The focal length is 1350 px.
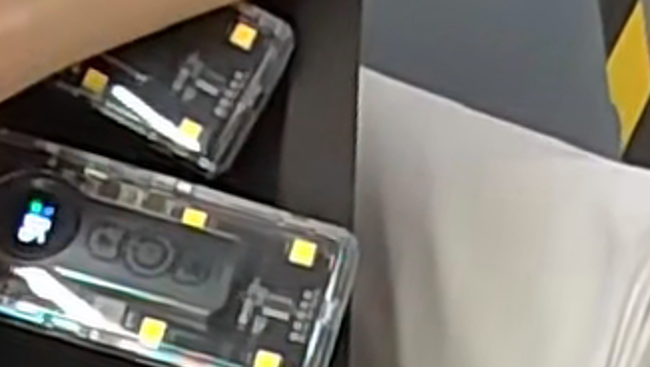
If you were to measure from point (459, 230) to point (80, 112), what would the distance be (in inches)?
10.70

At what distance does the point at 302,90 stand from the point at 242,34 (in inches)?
0.81

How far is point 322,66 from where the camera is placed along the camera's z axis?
0.347m

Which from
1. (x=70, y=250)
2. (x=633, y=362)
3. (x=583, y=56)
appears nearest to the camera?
(x=70, y=250)

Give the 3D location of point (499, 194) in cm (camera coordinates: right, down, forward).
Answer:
(7.6, 0.5, 58.4)

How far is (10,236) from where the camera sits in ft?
0.972

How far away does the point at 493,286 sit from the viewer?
55.9cm

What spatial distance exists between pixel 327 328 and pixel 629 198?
32.7cm

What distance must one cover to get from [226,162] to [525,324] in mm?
258

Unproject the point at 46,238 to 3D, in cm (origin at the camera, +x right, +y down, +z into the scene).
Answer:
(-6.0, 1.2, 29.7)

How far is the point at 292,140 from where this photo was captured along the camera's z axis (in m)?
0.341

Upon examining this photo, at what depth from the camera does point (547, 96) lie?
4.269 feet

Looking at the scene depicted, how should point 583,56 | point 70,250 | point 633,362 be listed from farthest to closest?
point 583,56 > point 633,362 > point 70,250

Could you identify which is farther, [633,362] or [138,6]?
[633,362]

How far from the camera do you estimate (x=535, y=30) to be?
1.254 metres

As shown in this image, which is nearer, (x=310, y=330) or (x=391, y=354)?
(x=310, y=330)

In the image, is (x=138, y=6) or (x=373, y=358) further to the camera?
(x=373, y=358)

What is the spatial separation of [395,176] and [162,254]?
291 mm

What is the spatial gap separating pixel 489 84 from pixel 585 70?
0.092 metres

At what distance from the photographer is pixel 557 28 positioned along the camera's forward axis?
1.254 meters

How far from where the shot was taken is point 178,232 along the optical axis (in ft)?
0.978

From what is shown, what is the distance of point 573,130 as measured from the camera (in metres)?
1.321

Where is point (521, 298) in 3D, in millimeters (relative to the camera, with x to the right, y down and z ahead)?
(82, 48, 557)
